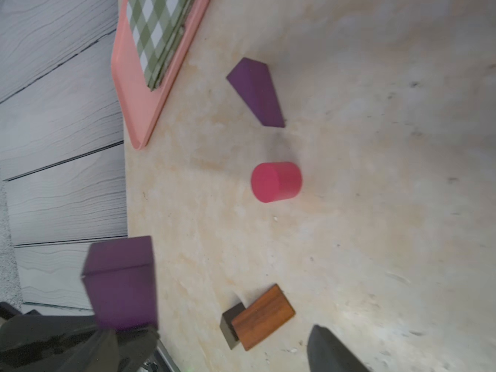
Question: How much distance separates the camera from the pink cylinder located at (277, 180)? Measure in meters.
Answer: That's 0.187 m.

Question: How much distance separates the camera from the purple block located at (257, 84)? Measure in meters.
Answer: That's 0.202 m.

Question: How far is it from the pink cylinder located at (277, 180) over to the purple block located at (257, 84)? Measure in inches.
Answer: 3.0 in or so.

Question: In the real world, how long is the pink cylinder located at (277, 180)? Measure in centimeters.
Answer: I'd guess 4.1 cm.

